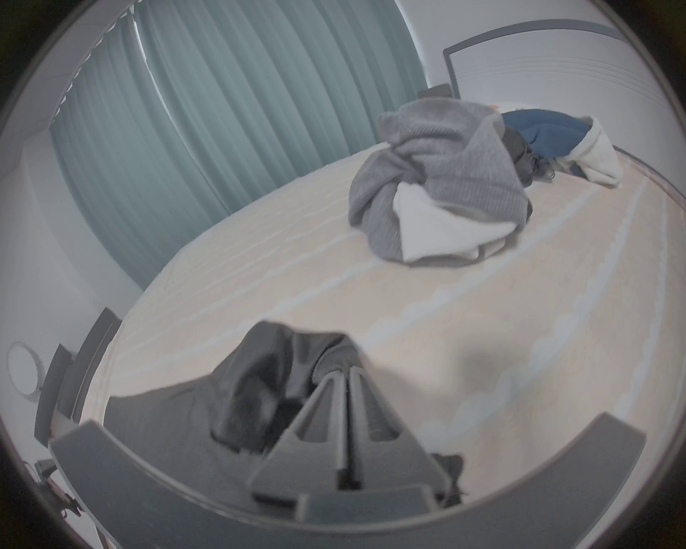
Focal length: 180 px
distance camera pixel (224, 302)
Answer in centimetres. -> 24.7 centimetres
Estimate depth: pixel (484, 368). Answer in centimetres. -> 8.6 centimetres
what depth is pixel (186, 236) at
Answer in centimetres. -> 128.3 centimetres
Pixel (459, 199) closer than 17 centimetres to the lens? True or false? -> true
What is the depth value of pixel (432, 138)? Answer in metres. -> 0.143 metres
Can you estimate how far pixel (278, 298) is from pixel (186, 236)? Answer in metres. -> 1.701 metres
